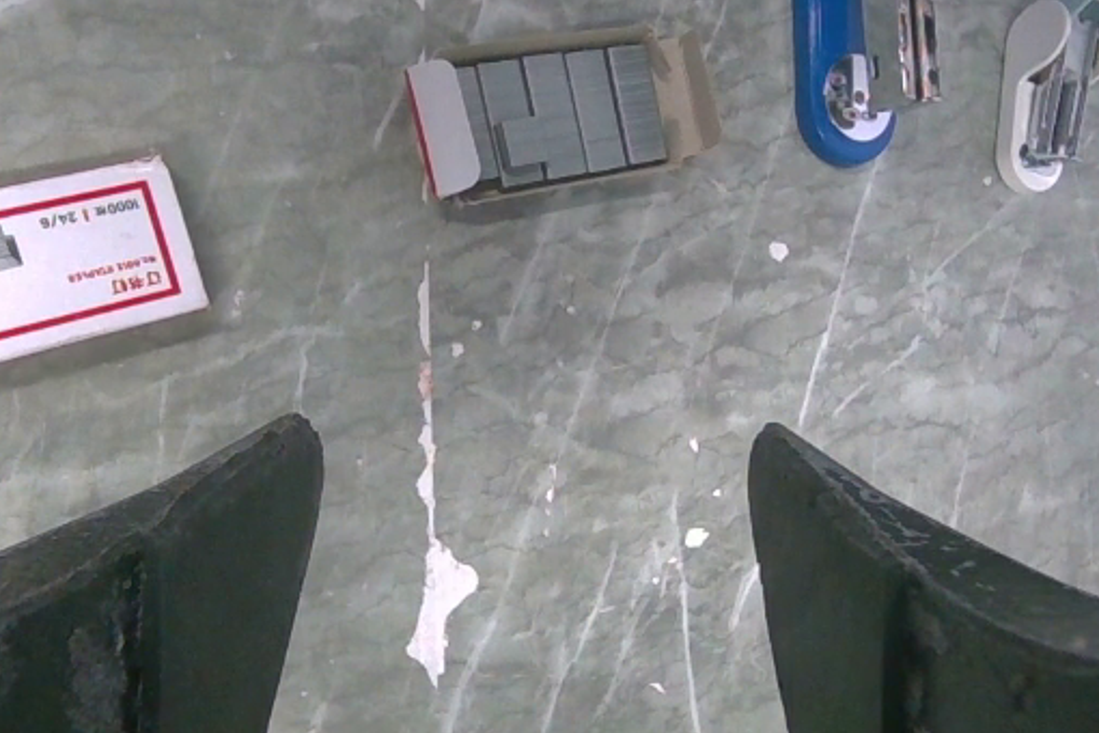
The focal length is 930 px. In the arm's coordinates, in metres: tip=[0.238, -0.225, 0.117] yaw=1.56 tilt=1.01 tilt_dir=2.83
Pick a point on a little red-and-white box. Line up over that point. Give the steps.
Little red-and-white box: at (9, 270)
Going straight down, the gripper lands at: (368, 411)
Offset right in the picture: about -0.082 m
Offset up in the picture: about 0.032 m
Picture right, in the arm's axes = (cos(yaw), sin(yaw)) = (cos(1.56), sin(1.56)) = (0.011, 1.000)
Picture up, in the arm's axes = (-sin(yaw), cos(yaw)) = (-1.000, 0.011)
Move = offset right * picture right + offset up * picture up = -0.082 * (0.011, 1.000) + 0.032 * (-1.000, 0.011) = (-0.033, -0.082) m
Target = tip + move = (0.238, -0.225) + (-0.033, -0.082) = (0.205, -0.307) m
Distance to move = sqrt((-0.033)^2 + (-0.082)^2) = 0.088 m
Already lined up (within 0.02 m)? 0.088 >= 0.02, so no
